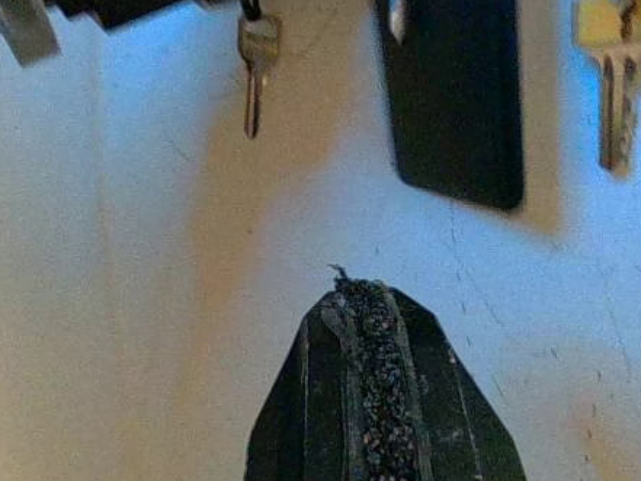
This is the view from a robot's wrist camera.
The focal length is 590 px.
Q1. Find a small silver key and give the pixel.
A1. (256, 67)

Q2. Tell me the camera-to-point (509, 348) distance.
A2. approximately 18.3cm

